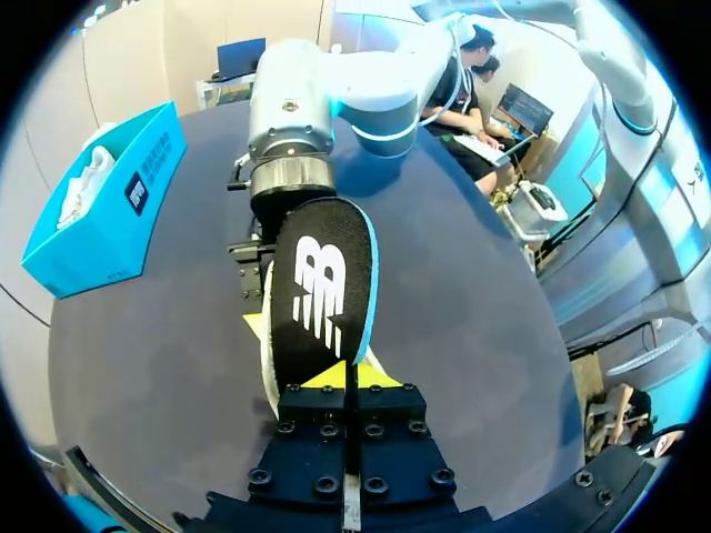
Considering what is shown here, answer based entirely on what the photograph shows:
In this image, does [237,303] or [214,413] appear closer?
[214,413]

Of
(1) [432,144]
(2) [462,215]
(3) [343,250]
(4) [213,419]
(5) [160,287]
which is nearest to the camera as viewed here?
(3) [343,250]

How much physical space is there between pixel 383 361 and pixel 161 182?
474 mm

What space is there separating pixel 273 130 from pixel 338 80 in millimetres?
104

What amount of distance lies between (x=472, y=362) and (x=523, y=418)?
13.0 cm

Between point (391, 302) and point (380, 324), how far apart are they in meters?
0.032

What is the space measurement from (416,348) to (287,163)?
0.745 ft

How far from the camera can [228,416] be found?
0.606ft

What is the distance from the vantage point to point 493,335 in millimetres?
272

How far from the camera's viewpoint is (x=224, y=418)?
183 millimetres

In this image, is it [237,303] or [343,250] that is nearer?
[343,250]

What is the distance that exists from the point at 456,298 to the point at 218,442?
0.339m

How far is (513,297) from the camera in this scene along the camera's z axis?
310mm

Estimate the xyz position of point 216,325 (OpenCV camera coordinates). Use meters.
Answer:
(-0.157, 0.062, 0.232)

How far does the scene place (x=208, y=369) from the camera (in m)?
0.206

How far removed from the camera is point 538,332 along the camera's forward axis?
28.3 cm

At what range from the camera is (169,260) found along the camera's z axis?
261 mm

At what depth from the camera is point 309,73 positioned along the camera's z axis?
193mm

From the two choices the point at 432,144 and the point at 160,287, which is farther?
the point at 432,144

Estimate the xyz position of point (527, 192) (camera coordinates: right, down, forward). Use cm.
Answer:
(109.1, -49.8, 111.7)

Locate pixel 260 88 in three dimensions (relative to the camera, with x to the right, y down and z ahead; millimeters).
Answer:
(-104, -207, 189)

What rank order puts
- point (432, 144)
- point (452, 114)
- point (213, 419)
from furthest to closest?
point (452, 114), point (432, 144), point (213, 419)

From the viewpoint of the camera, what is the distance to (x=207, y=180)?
1.144 feet
